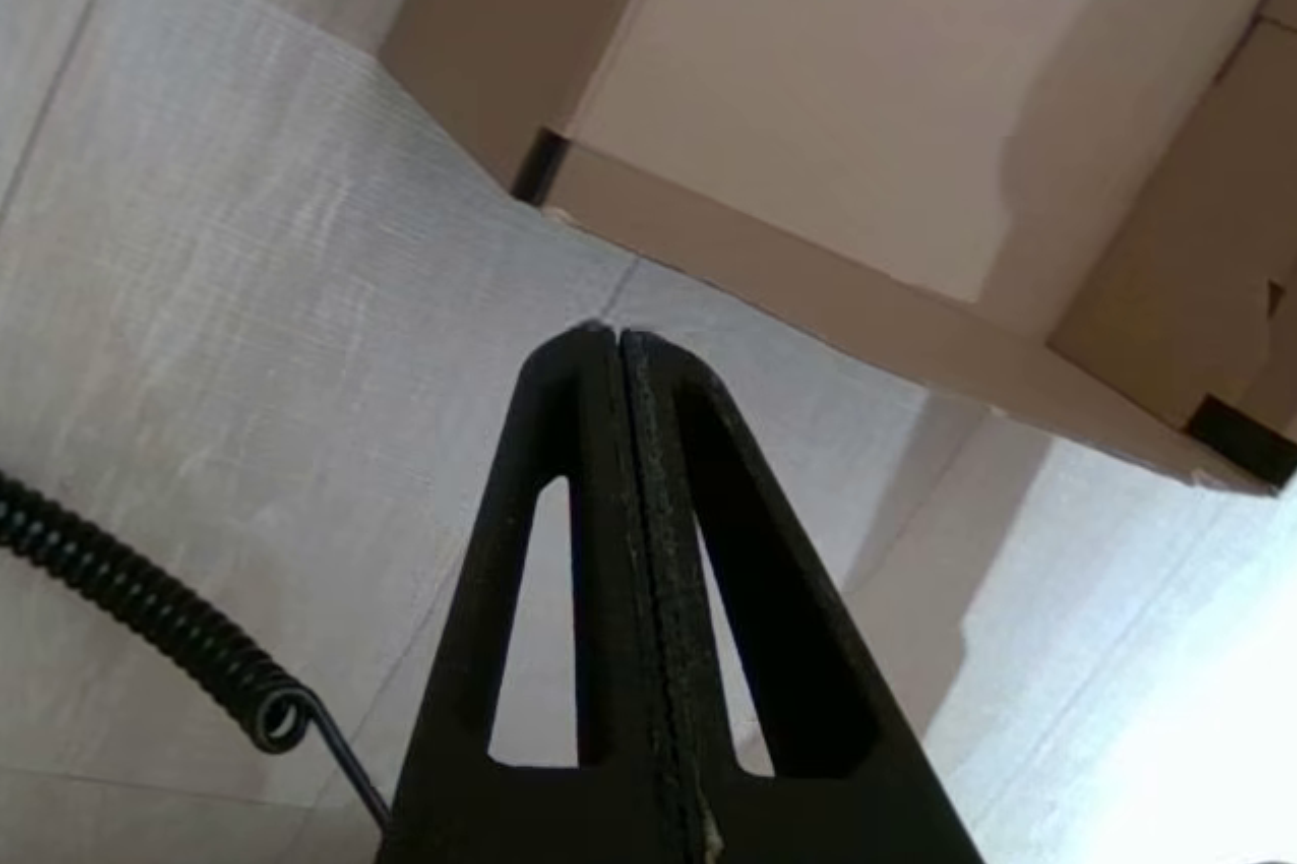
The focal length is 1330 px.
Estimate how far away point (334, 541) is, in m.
0.48
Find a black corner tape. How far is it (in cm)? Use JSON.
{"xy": [1226, 429], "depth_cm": 47.0}
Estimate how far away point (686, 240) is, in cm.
36.4
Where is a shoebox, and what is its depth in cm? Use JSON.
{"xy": [1001, 9], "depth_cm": 45.4}
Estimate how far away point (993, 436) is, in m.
0.57
